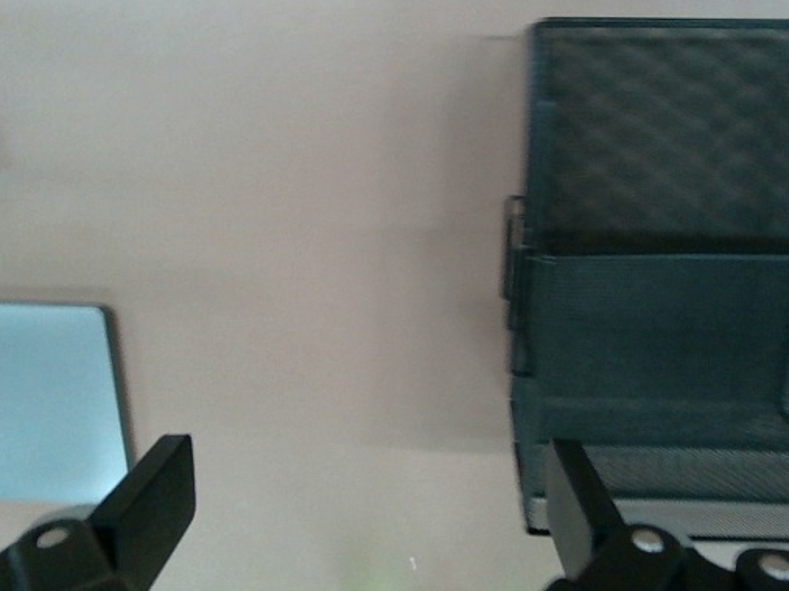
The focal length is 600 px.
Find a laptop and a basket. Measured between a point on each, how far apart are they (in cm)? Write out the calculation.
Laptop: at (16, 388), depth ≈ 56.3 cm
Basket: at (663, 325), depth ≈ 51.5 cm
Offset in the image plane ≈ 59.4 cm
Depth offset = 56.3 - 51.5 = 4.8 cm
Distance = √(offset in the image plane² + depth offset²) = √(59.4² + 4.8²) = 59.6 cm
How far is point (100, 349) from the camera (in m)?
0.546
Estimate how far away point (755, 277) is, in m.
0.500
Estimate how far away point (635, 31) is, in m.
0.453
